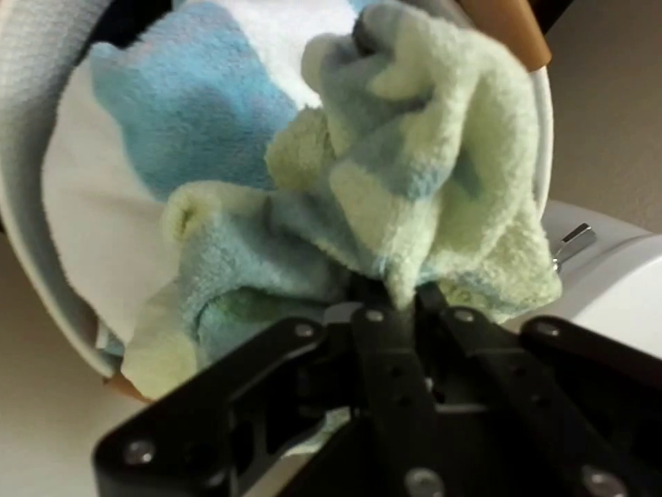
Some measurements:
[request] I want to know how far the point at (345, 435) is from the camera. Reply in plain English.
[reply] The distance between the lens and the point at (345, 435) is 9.0 cm.
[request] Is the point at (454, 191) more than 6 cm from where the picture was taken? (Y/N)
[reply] Y.
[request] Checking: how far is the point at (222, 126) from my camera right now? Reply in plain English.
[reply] The point at (222, 126) appears at a camera distance of 26.8 cm.
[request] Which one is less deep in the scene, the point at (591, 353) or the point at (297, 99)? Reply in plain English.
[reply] Of the two, the point at (591, 353) and the point at (297, 99), the one nearest the camera is the point at (591, 353).
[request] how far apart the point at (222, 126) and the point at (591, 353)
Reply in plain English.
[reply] Straight-line distance, the point at (222, 126) to the point at (591, 353): 21.1 cm.
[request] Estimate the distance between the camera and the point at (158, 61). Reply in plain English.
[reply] Measured from the camera, the point at (158, 61) is 24.4 cm away.
